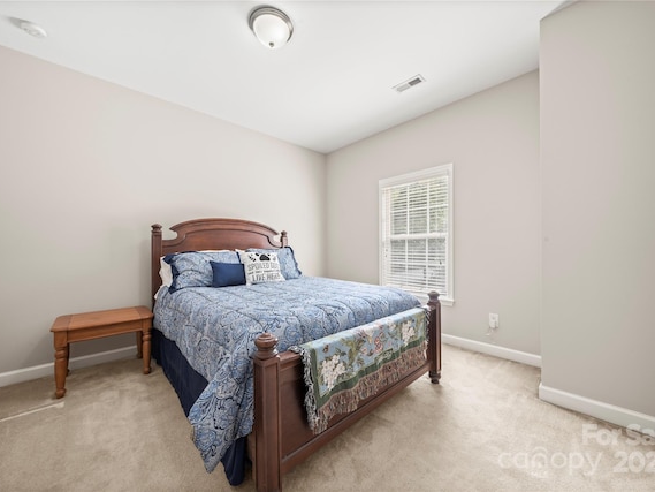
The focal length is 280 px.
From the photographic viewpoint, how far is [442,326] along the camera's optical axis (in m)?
3.16

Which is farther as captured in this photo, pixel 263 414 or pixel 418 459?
pixel 418 459

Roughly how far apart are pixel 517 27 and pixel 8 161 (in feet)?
13.1

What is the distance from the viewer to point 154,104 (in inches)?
117

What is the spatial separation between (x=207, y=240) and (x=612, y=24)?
3.65 meters

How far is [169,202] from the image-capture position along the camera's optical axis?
3.06 m

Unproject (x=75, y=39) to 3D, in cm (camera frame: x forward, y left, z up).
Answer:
(217, 189, 155)

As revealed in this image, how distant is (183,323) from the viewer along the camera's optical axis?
6.58 feet

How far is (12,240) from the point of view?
2285mm

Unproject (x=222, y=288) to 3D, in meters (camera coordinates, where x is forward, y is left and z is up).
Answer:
(2.50, 0.91, -0.37)

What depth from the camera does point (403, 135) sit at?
11.5 ft

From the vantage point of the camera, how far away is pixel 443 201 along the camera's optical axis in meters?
3.13

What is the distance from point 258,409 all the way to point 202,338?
68cm

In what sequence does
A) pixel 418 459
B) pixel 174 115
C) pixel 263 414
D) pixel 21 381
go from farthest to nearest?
pixel 174 115 > pixel 21 381 > pixel 418 459 > pixel 263 414

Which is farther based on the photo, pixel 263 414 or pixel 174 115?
pixel 174 115

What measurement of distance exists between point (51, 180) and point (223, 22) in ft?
6.41

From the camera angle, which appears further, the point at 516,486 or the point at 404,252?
the point at 404,252

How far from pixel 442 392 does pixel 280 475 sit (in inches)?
53.6

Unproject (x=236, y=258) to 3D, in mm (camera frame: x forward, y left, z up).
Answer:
(2962, 942, -133)

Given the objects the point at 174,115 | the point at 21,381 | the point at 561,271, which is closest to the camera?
the point at 561,271

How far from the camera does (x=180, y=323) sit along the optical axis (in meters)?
2.08

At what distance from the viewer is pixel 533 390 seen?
2070mm

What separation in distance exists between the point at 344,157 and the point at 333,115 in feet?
3.29
